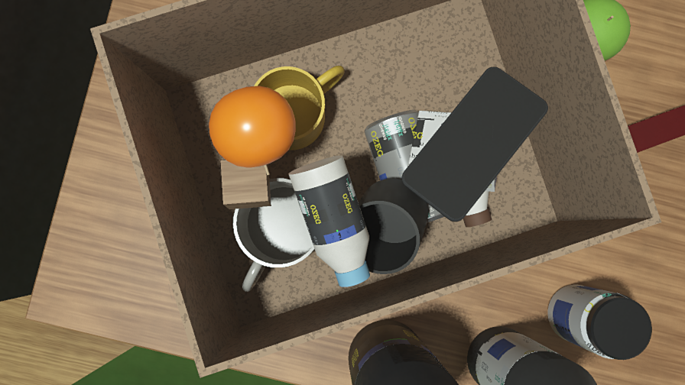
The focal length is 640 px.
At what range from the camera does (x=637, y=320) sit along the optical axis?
622 mm

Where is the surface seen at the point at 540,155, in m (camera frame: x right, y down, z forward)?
(0.228, -0.043, 0.733)

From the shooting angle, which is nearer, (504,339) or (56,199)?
(504,339)

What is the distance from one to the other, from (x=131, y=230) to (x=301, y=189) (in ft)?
0.94

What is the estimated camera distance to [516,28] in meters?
0.68

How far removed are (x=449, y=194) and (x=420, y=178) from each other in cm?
3.1

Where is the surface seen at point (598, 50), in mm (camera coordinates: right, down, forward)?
(215, -119, 536)

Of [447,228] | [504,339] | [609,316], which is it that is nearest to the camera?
[609,316]

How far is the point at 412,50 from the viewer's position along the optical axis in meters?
0.75

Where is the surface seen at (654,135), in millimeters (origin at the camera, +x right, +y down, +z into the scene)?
(353, -65, 721)

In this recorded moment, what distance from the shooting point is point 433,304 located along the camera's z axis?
739 millimetres

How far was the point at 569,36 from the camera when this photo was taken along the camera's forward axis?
1.869 feet

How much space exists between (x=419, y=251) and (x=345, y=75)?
22.4 centimetres

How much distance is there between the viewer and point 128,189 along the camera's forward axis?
737mm

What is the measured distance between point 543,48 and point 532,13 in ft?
0.12

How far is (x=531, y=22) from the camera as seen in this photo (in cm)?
63.8

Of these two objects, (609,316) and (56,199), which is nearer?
(609,316)

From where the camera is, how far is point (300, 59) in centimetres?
74.8

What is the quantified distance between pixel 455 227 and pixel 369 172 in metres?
0.12

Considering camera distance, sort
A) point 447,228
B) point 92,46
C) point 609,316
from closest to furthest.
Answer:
1. point 609,316
2. point 447,228
3. point 92,46

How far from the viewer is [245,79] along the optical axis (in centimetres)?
74.5

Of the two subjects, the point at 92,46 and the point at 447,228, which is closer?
the point at 447,228

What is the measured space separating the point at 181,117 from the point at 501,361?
44.2cm
